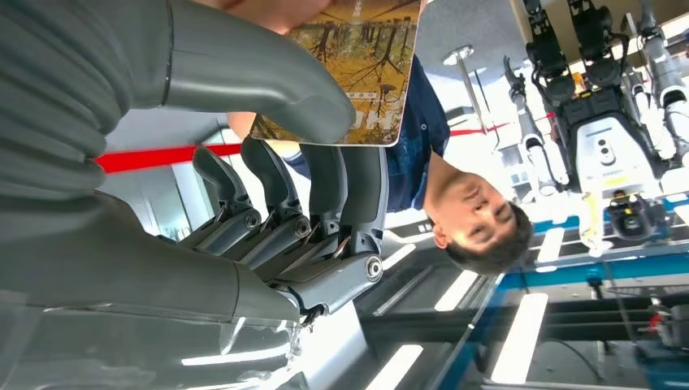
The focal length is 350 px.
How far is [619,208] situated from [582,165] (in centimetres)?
28.1

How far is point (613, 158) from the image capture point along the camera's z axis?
1.605 meters

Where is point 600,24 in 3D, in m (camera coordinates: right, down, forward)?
(1.261, -0.858, 1.697)

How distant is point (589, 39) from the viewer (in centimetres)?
172.7

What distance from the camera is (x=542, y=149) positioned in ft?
5.974

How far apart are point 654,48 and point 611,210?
0.762 meters

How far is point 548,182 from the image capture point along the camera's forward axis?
1.817m

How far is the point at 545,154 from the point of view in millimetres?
1814

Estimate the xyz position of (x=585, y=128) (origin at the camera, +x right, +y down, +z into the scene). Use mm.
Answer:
(1161, -340, 1663)

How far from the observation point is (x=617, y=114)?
1616 mm

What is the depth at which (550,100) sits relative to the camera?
1805mm

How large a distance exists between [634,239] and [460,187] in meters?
1.467

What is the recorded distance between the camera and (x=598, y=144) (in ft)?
5.363

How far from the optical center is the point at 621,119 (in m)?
1.603

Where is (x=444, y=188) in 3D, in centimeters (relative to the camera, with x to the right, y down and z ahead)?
(21.7, -2.5, 75.5)
